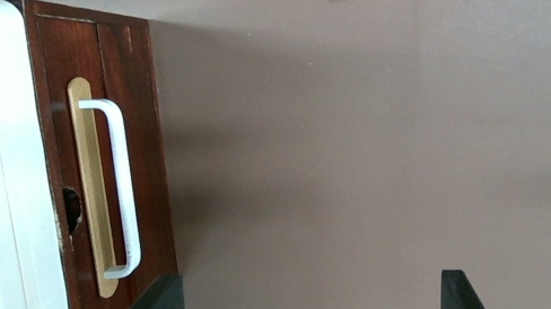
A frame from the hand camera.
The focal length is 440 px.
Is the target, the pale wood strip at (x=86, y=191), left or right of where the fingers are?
Left

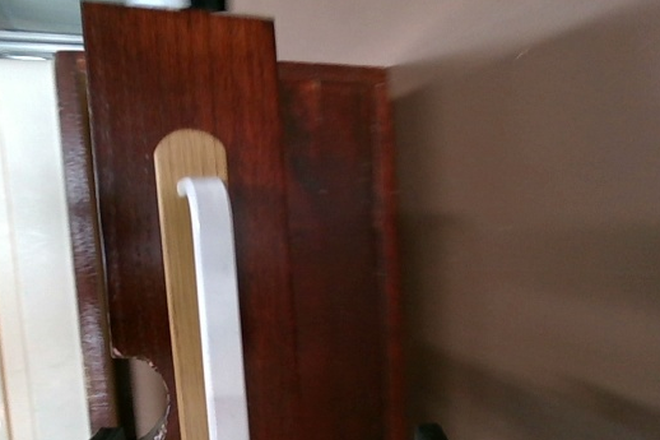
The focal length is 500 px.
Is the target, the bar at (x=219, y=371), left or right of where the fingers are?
Left

